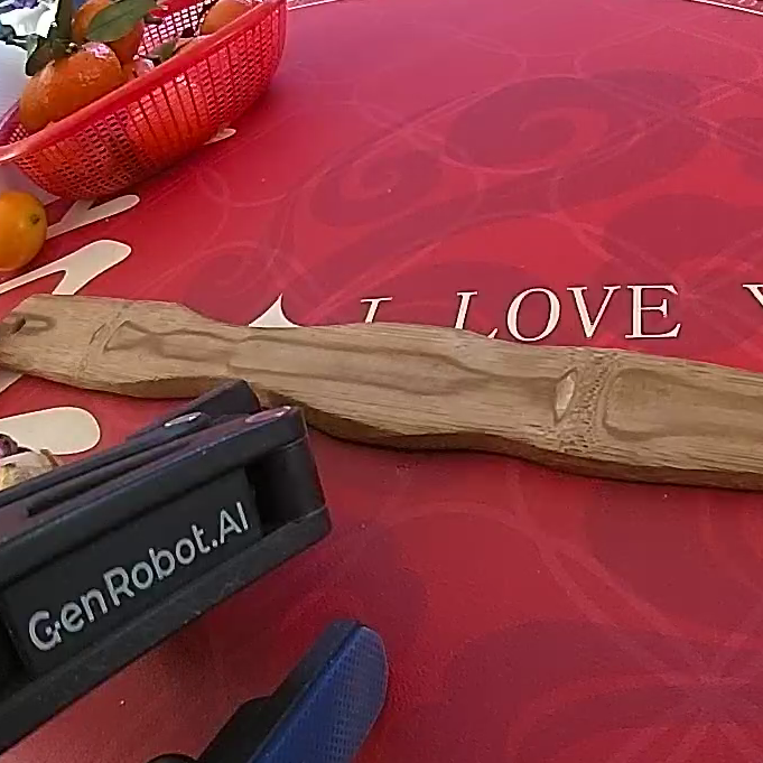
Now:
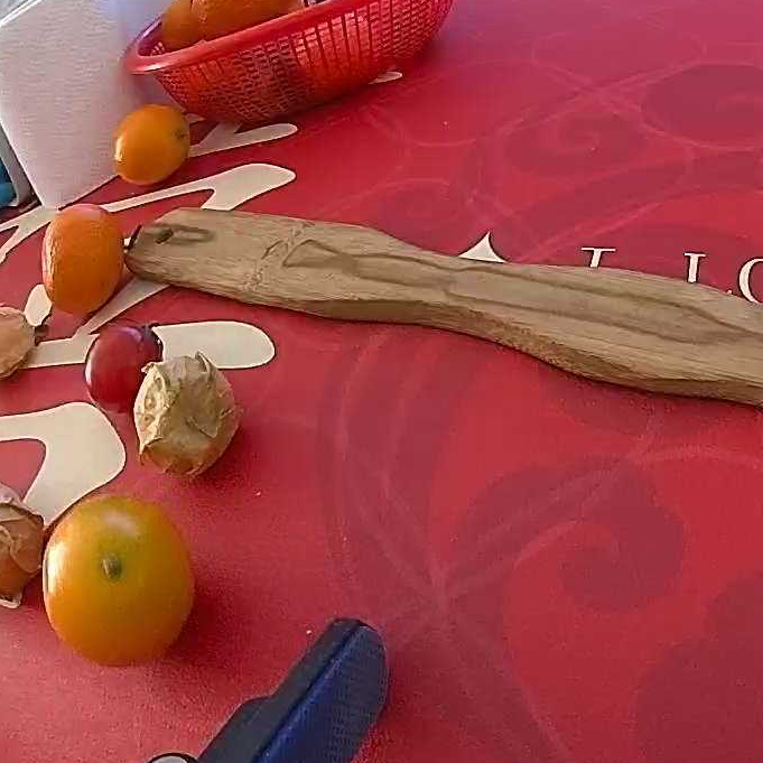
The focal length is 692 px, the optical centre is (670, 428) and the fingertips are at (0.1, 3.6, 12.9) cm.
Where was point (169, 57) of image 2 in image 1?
[18, 146]
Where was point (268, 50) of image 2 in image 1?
[99, 129]
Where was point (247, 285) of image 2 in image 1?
[76, 371]
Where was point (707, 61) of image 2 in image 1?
[523, 77]
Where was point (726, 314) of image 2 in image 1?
[474, 359]
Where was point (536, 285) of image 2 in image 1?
[302, 348]
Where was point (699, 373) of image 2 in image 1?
[440, 426]
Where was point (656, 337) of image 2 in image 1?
[402, 393]
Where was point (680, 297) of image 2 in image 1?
[432, 346]
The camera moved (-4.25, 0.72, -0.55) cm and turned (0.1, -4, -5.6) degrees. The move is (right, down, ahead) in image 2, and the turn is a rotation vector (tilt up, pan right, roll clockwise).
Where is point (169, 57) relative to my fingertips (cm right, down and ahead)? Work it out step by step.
Match in image 1: (18, 146)
Lens distortion: too large to triangulate
Depth by eye ≈ 18.0 cm
Right of the camera ≈ -18.8 cm
Down from the camera ≈ -13.9 cm
Offset = (right, down, depth) - fingertips = (-18.8, -13.9, 18.0) - (0.1, 3.6, 12.9) = (-18.9, -17.5, 5.1) cm
Would the fingertips close on that exact spot? no
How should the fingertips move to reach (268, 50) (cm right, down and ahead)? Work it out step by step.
Match in image 1: (99, 129)
Lens distortion: too large to triangulate
Depth by eye ≈ 19.5 cm
Right of the camera ≈ -14.8 cm
Down from the camera ≈ -13.9 cm
Offset = (right, down, depth) - fingertips = (-14.8, -13.9, 19.5) - (0.1, 3.6, 12.9) = (-14.9, -17.5, 6.6) cm
Would the fingertips close on that exact spot? no
